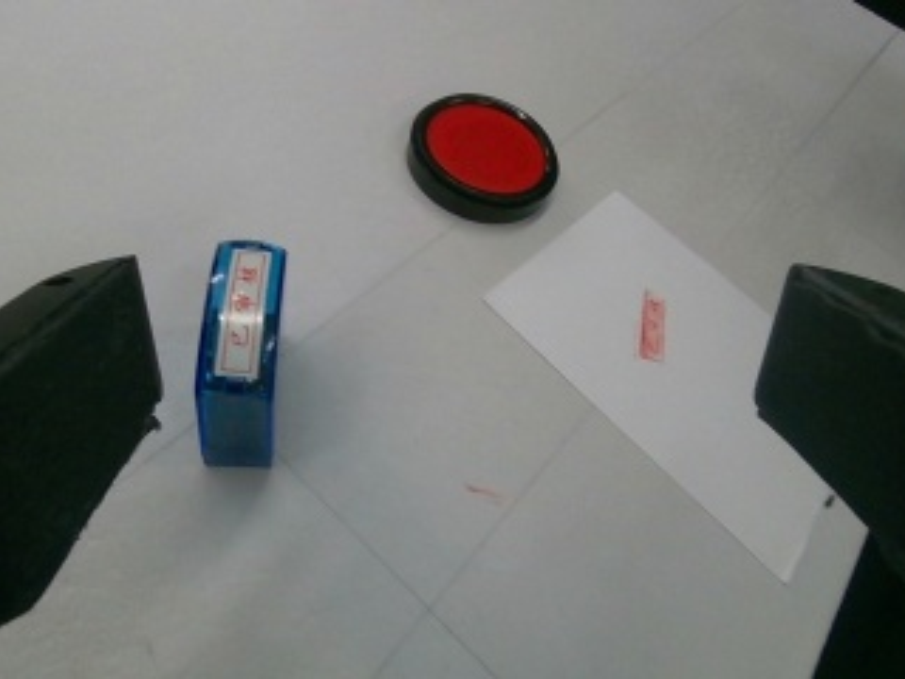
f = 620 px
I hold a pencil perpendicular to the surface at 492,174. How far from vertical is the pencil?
1 deg.
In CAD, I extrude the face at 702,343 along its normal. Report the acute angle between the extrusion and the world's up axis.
0 deg.
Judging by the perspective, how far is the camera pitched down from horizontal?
56 deg.
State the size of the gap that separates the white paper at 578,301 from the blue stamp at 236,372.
9.5 cm.
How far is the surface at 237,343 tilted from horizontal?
11 deg.
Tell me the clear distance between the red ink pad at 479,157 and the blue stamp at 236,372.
10.0 cm.
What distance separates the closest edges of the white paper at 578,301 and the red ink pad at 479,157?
1.5 cm.
